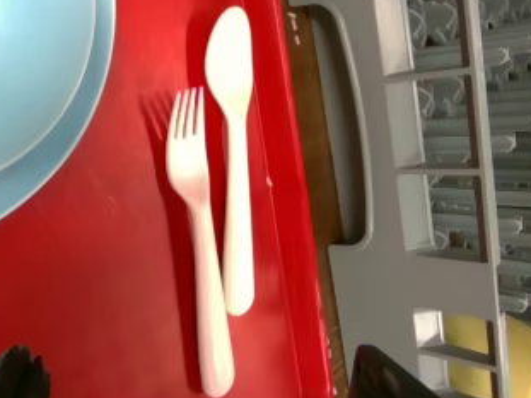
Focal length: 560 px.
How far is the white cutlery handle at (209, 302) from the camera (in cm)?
29.2
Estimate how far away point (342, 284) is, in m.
0.36
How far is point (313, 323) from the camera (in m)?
0.33
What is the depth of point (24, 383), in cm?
8.6
